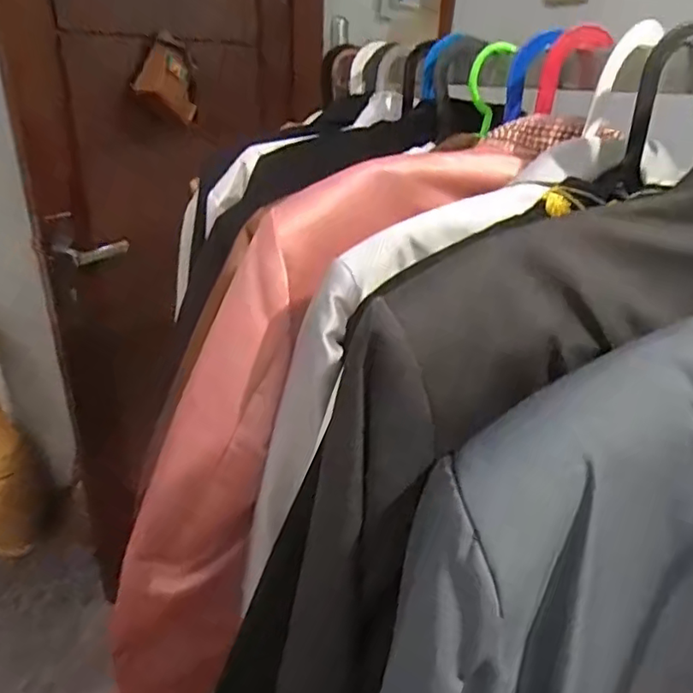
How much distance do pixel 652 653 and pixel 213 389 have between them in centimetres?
36.0

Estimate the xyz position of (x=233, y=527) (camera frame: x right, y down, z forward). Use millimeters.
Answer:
(-101, 163, 525)

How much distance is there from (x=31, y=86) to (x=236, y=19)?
0.67 m

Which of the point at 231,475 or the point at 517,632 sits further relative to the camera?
the point at 231,475

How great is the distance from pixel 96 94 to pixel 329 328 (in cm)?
112.1

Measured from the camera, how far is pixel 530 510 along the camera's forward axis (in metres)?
0.26

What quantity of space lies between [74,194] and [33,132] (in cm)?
14.7

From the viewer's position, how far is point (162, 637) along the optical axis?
565 mm

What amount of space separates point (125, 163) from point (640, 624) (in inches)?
51.98

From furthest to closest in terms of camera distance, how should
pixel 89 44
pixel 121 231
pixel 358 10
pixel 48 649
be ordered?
pixel 358 10, pixel 48 649, pixel 121 231, pixel 89 44

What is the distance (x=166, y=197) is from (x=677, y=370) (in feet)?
4.43

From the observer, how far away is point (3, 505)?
2.04m

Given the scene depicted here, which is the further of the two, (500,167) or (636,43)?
(500,167)

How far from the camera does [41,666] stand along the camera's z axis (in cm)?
151.2

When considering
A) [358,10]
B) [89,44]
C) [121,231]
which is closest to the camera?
[89,44]

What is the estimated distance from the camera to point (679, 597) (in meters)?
0.36

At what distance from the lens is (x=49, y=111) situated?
1174mm

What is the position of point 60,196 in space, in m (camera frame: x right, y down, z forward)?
(-0.612, -0.321, 1.250)

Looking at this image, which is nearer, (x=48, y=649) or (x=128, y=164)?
(x=128, y=164)

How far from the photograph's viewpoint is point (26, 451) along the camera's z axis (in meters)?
1.97

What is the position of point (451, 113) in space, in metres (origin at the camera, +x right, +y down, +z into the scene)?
(0.110, -0.245, 0.614)

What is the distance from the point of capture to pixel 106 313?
1422 mm

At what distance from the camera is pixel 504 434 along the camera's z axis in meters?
0.28
